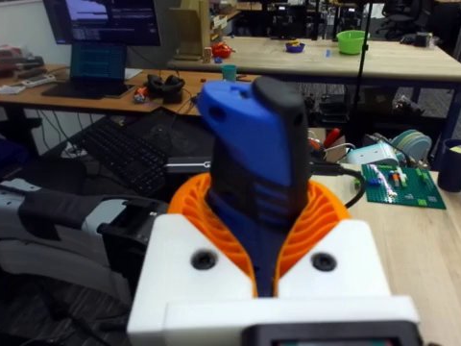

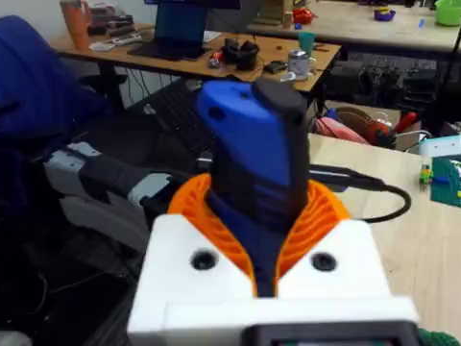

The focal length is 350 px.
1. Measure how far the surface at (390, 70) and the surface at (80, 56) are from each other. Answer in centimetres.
253 centimeters.
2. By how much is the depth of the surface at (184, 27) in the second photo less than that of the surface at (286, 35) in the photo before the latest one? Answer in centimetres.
117 centimeters.
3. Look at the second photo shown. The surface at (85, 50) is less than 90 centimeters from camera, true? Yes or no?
No.
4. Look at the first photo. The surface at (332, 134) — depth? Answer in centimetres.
122 centimeters.
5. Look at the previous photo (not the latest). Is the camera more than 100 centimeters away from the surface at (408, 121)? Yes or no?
Yes.
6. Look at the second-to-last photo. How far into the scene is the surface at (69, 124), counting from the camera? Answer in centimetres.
304 centimeters.
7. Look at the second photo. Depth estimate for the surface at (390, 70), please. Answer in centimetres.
306 centimeters.
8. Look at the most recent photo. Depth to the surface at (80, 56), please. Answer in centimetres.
191 centimeters.
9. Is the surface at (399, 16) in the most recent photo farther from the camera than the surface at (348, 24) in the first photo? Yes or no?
No.
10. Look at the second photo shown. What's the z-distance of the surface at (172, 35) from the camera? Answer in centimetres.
202 centimeters.
